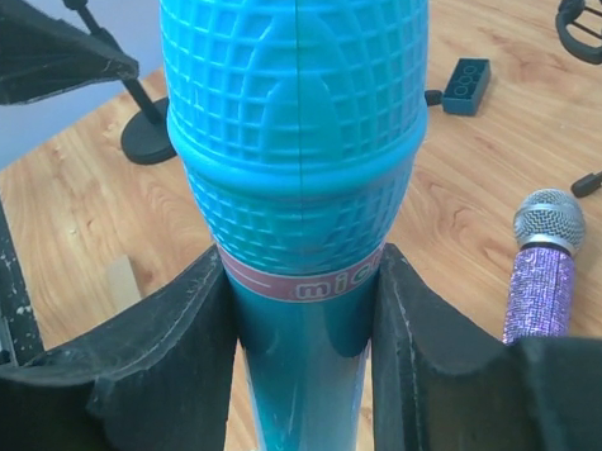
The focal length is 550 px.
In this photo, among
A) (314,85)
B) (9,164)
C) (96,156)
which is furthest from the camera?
(9,164)

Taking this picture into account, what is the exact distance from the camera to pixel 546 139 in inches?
19.04

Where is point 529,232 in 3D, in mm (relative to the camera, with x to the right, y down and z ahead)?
(165, 5, 389)

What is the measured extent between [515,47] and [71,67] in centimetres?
45.5

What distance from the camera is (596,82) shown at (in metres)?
0.504

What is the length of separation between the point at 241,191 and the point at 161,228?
51.4 cm

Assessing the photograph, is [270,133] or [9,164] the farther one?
[9,164]

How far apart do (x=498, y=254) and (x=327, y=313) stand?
1.166 ft

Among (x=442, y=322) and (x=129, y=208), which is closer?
(x=442, y=322)

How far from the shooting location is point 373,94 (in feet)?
0.246

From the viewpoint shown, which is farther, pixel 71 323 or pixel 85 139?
pixel 85 139

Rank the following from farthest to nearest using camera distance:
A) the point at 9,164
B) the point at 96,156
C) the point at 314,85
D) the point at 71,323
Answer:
the point at 9,164 → the point at 96,156 → the point at 71,323 → the point at 314,85

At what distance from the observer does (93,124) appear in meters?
0.752

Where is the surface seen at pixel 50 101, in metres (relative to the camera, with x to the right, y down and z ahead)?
(-0.355, -0.176, 0.771)

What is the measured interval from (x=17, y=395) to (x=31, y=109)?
82.4 centimetres

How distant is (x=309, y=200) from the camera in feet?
0.274

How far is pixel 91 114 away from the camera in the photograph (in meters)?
0.774

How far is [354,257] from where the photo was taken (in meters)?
0.101

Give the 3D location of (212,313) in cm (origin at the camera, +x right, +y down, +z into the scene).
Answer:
(-1.8, 1.8, 11.2)

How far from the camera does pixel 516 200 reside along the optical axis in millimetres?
455

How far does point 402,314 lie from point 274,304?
2.8 centimetres

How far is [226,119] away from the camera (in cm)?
7.7
